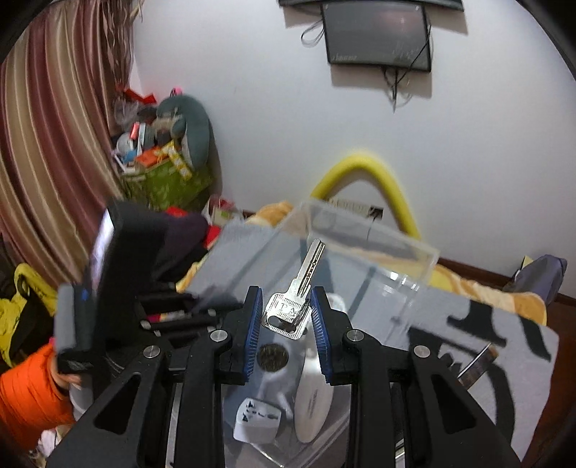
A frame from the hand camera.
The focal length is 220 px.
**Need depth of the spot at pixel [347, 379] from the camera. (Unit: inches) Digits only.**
2.6

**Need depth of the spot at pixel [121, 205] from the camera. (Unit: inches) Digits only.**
3.9

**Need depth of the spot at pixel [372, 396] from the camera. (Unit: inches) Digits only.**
1.9

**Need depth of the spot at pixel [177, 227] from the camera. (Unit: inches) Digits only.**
20.0

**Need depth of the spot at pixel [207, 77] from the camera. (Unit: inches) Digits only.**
38.4

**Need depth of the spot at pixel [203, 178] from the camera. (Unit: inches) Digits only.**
52.8

